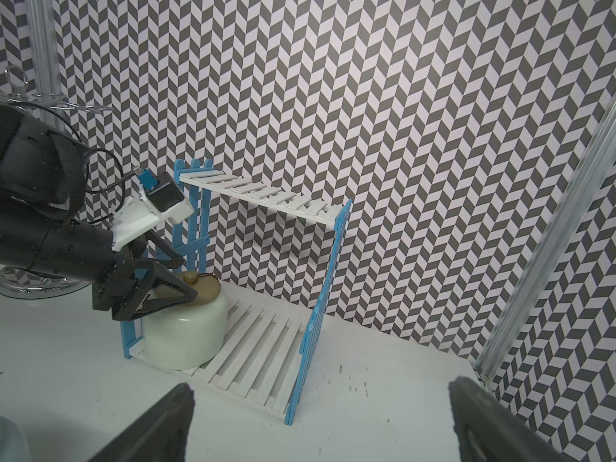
What's the camera depth reading for the cream ceramic canister at (x=186, y=335), in inches? Use a full sentence.
The camera sees the cream ceramic canister at (x=186, y=335) at a depth of 14.9 inches.
Determine the distance from the spot at pixel (x=477, y=201) to the cream ceramic canister at (x=186, y=335). Report lengths in inches. Use a full sentence.
The estimated distance from the cream ceramic canister at (x=186, y=335) to the spot at pixel (x=477, y=201) is 23.3 inches.
Compare the spot at pixel (x=480, y=340) with the spot at pixel (x=399, y=94): which one is closer to the camera? Use a full sentence.
Of the spot at pixel (x=480, y=340) and the spot at pixel (x=399, y=94), the lower depth value goes to the spot at pixel (x=399, y=94).
What is the distance between the camera and the spot at pixel (x=595, y=371), in inches? Use a full sentence.
The distance from the camera to the spot at pixel (x=595, y=371) is 15.5 inches.
what's the real distance the spot at pixel (x=480, y=340) to the spot at pixel (x=399, y=94)
Report lengths in inches. Use a full sentence.
The segment joining the spot at pixel (x=480, y=340) and the spot at pixel (x=399, y=94) has a length of 21.6 inches.
Report the depth value at the spot at pixel (x=582, y=265). Report lengths in inches. Use a full sentence.
The spot at pixel (x=582, y=265) is at a depth of 18.4 inches.
Let me check the distance from the spot at pixel (x=362, y=322) to the spot at pixel (x=492, y=172). Report lengths in inches. Use a full sentence.
The direct distance between the spot at pixel (x=362, y=322) and the spot at pixel (x=492, y=172) works out to 16.5 inches.
